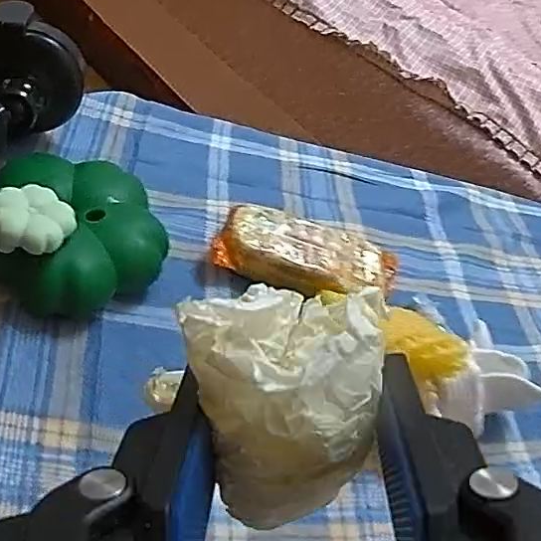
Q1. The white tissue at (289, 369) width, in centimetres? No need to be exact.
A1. The white tissue at (289, 369): about 3 centimetres.

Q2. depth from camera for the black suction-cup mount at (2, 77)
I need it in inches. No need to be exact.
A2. 11 inches or so.

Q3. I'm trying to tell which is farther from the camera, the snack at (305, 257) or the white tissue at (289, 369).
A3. The snack, I'd say.

